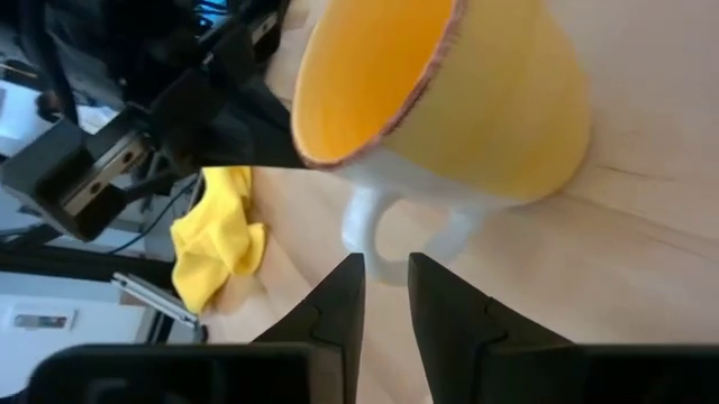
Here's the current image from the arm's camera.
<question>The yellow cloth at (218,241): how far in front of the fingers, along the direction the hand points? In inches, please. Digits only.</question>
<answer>10.2</answer>
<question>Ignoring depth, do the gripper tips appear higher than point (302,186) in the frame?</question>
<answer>no</answer>
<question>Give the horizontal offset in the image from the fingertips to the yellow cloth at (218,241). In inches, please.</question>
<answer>left by 6.4</answer>
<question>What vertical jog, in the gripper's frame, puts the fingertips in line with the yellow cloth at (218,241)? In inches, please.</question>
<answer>down by 4.8</answer>
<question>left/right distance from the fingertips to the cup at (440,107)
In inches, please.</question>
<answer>right by 0.4</answer>
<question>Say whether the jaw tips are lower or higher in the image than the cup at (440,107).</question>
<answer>lower</answer>
